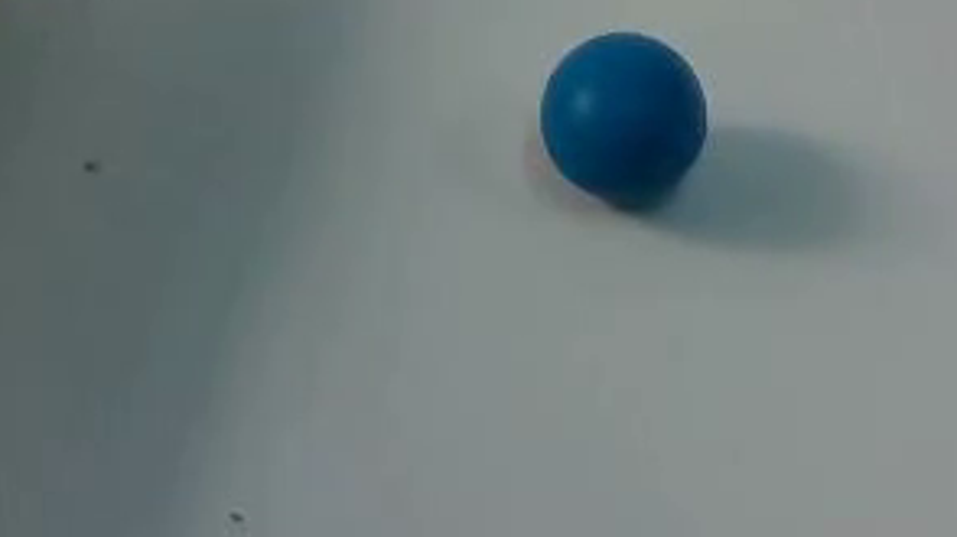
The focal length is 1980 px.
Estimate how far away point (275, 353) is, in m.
0.48
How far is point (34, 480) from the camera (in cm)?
45.6
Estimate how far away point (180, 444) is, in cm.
46.2
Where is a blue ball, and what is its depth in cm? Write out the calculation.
Pixel: (626, 118)
Edge pixels: (576, 188), (670, 47)
Apparent size = √((670 - 576)² + (188 - 47)²) = 169 px
Real size ≈ 4.2 cm
Depth = focal length · real size / apparent size = 1980 · 4.2 / 169 = 49.2 cm
